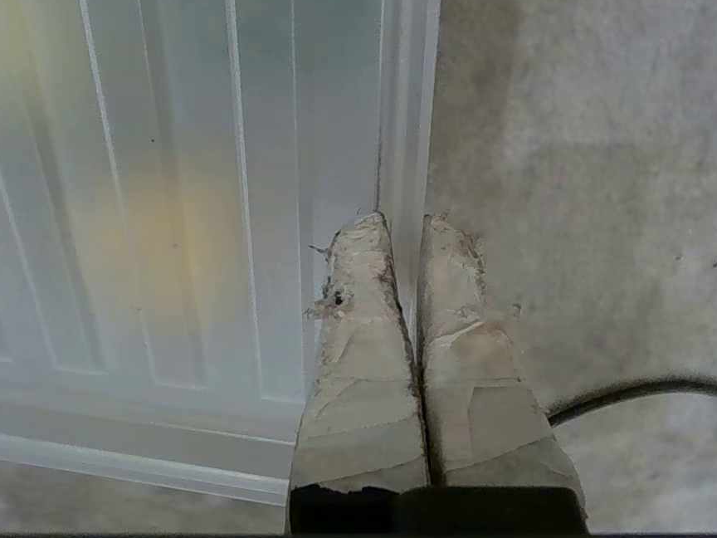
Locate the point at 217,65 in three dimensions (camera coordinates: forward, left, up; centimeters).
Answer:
(18.7, 5.0, 7.2)

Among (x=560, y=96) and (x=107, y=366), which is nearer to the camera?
(x=560, y=96)

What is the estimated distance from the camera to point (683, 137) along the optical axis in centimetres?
21.7

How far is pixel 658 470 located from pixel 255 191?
277 mm

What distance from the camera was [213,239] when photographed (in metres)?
0.222

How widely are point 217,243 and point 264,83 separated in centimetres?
7.0

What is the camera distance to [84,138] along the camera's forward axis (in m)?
0.207

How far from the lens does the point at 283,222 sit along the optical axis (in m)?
0.213

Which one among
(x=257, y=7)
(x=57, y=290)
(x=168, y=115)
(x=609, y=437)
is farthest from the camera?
(x=609, y=437)

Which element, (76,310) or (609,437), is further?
(609,437)

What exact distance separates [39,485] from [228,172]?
0.242 metres

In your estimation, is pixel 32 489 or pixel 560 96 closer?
pixel 560 96

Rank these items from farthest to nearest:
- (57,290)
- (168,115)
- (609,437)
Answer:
(609,437) > (57,290) > (168,115)

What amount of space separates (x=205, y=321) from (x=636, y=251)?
198mm

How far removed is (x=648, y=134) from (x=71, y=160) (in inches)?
9.22

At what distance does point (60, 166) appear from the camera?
0.702 ft

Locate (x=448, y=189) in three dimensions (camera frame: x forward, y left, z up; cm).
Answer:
(22.8, -3.8, 3.4)

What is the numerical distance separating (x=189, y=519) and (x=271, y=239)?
211 mm

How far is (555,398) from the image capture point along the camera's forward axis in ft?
0.922

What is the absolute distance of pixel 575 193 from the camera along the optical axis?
228 mm

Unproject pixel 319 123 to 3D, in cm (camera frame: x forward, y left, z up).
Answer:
(19.0, 1.4, 5.2)

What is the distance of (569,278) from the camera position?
247 millimetres

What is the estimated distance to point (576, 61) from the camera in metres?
0.204
